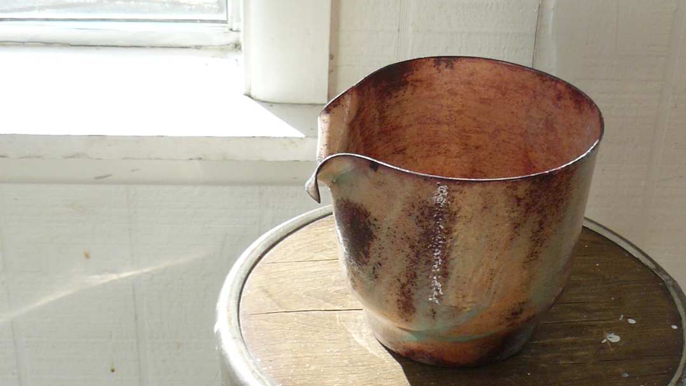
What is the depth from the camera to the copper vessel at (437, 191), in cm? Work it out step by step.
Edge pixels: (455, 57), (455, 365)
True size across the line of sight ≈ 18.4 cm
Apparent size = 365 - 57 = 308 px
Focal length ≈ 1350 px
Depth = focal length * true size / apparent size = 1350 * 18.4 / 308 = 80.6 cm
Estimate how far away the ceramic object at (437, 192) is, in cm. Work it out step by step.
Edge pixels: (454, 55), (454, 365)
True size across the line of sight ≈ 18.5 cm
Apparent size = 365 - 55 = 310 px
Depth = focal length * true size / apparent size = 1350 * 18.5 / 310 = 80.6 cm
